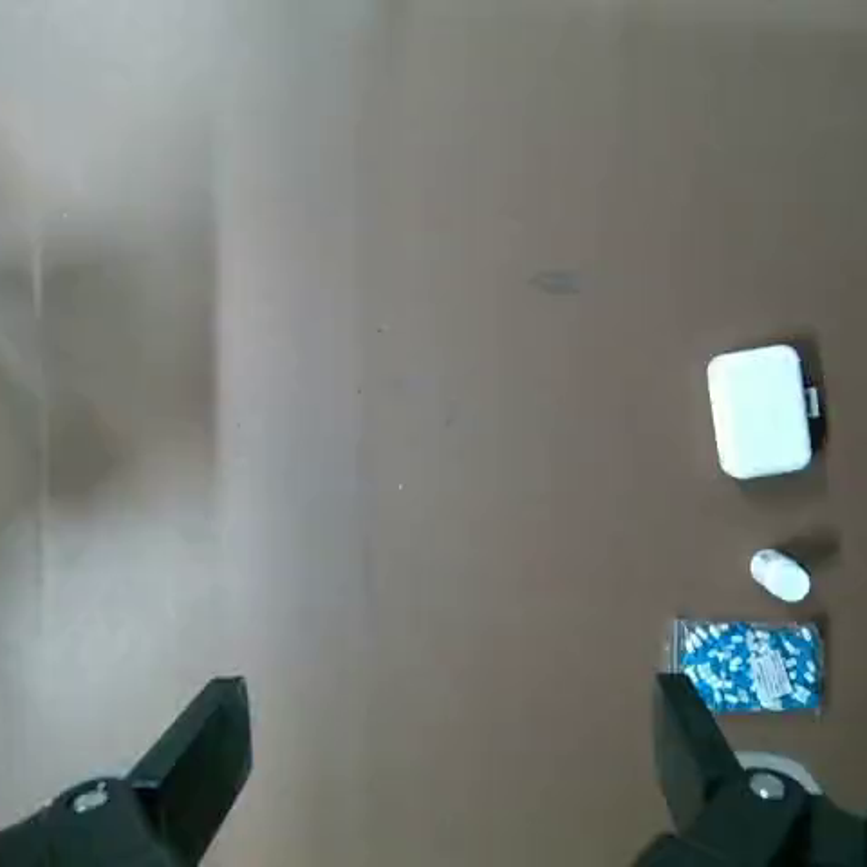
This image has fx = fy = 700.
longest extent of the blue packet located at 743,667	13.8 centimeters
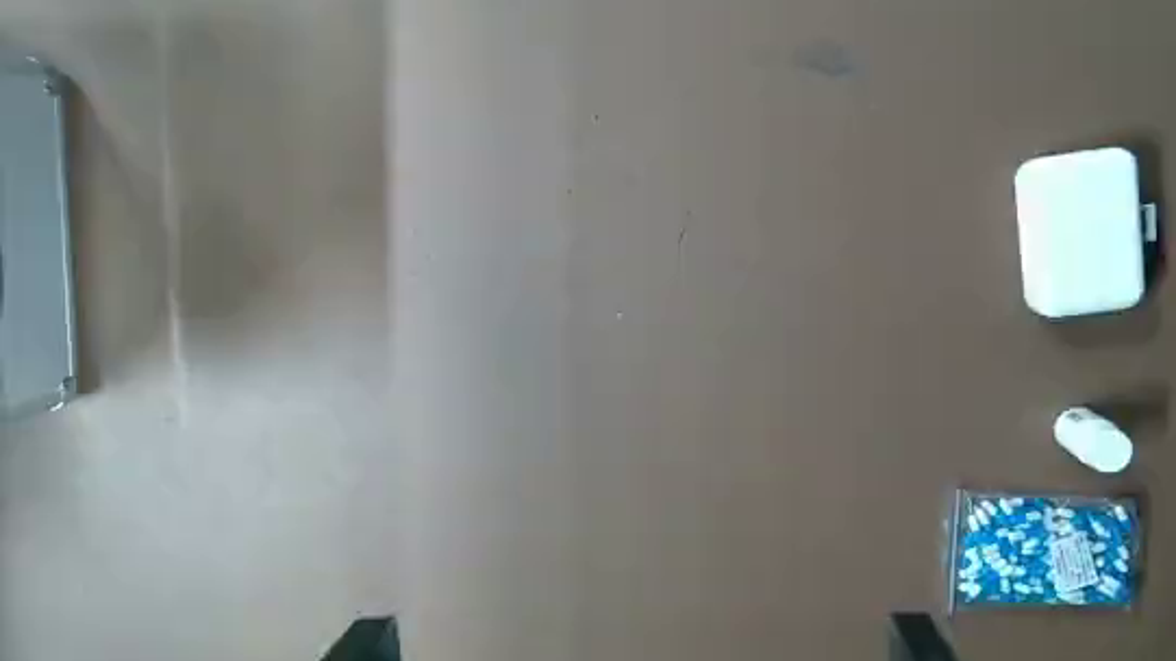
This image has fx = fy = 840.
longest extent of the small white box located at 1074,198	10.9 centimeters
